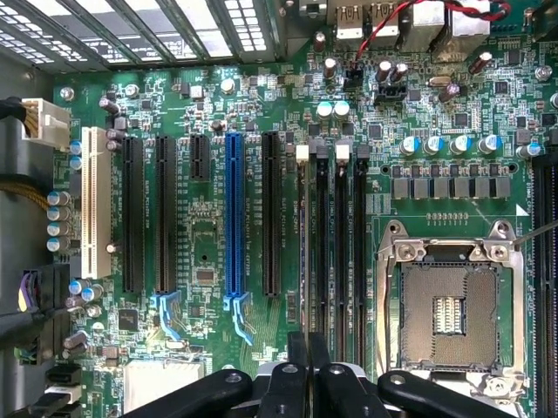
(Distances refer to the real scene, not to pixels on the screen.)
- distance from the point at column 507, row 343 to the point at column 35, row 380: 11 inches
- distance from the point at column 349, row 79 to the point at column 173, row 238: 5 inches
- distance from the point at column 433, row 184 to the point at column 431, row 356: 4 inches
